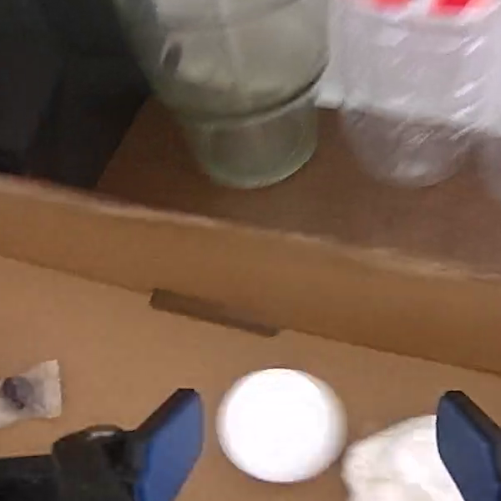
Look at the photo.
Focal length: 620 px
Query: Hey, how wide's the round white plastic cap in m? Use a full sentence.
Result: Width-wise, the round white plastic cap comes in at 0.047 m.
